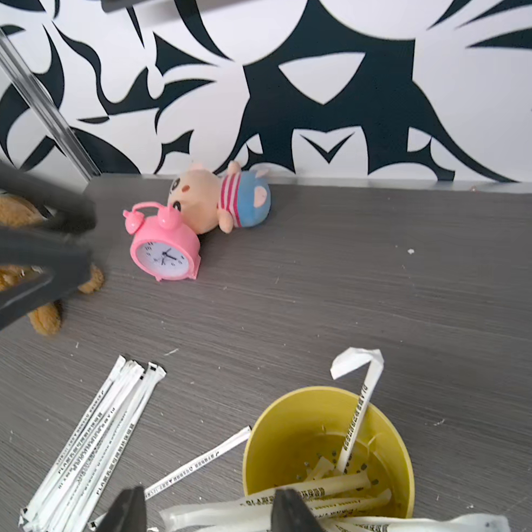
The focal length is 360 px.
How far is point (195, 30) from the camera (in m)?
0.532
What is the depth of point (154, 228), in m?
0.532
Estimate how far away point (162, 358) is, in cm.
54.6
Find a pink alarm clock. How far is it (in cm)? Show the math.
Pixel: (166, 244)
Edge pixels: (159, 203), (164, 279)
Span in pixels = √((164 − 159)² + (279 − 203)²) = 76 px
Physical span ≈ 12.1 cm
Depth = focal length × physical span / span in pixels = 360 × 12.1 / 76 = 57.3 cm
